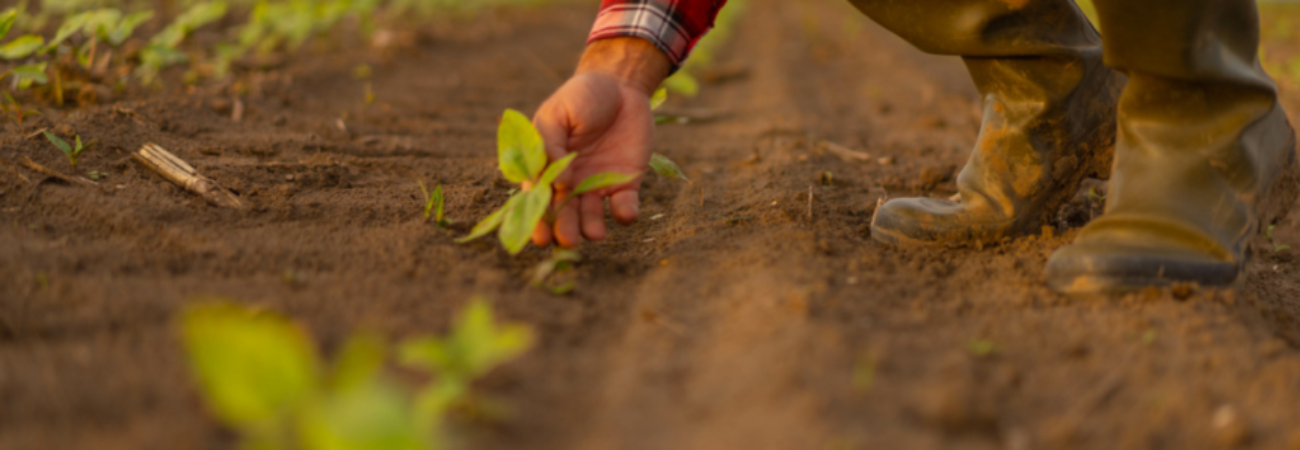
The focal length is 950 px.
* **the small sprout near (533, 183)-the wood stick near (184, 175) closer to camera:** the small sprout
* **distance from camera to the spot at (1204, 85):** 681 millimeters
* **the spot at (1178, 286) camera distance:** 646 millimeters
* **distance from camera to the spot at (1266, 156):** 703 millimeters
* **distance from the wood stick near (184, 175) to the small sprout near (533, 183):** 331 millimeters
* **3D dist the spot at (1204, 85) to the spot at (1178, 286):** 151 millimeters
